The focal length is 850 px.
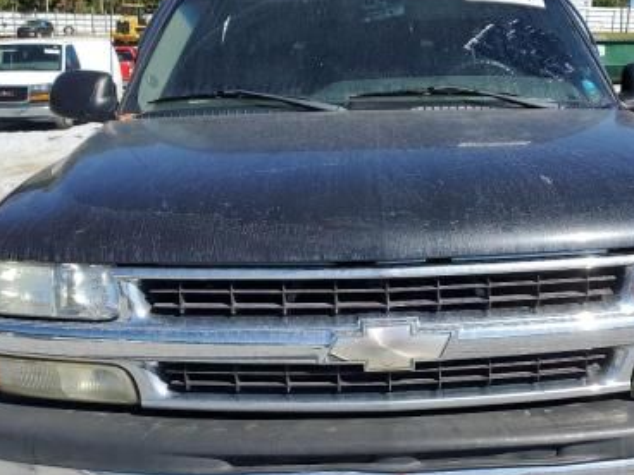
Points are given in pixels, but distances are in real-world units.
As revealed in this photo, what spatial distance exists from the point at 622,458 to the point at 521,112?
1384mm

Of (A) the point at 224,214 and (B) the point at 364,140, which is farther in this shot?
(B) the point at 364,140

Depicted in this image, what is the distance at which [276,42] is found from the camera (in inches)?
130

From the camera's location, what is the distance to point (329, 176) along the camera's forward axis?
2169mm

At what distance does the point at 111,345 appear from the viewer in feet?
6.60

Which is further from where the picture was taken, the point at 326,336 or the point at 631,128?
the point at 631,128

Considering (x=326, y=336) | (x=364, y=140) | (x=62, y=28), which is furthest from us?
(x=62, y=28)

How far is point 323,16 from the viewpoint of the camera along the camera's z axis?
11.1 ft

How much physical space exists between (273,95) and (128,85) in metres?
0.67

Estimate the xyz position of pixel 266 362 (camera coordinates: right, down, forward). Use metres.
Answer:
(-0.12, 0.29, 1.95)

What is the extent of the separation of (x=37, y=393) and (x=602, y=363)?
1379 mm

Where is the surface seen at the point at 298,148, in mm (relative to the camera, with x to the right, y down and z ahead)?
(-50, -251, 2444)

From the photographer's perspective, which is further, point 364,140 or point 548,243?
point 364,140

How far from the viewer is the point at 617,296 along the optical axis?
77.7 inches

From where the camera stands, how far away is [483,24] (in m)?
3.37

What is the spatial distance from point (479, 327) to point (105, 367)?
2.91ft

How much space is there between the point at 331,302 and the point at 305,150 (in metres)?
0.63

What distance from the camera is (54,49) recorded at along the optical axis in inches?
697

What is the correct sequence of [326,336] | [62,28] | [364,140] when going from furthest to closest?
[62,28] → [364,140] → [326,336]

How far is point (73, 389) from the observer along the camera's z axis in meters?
2.09

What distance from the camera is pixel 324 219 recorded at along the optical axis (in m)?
1.96

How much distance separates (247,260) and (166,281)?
208mm

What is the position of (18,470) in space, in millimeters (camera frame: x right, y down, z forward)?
(-703, 552, 2046)
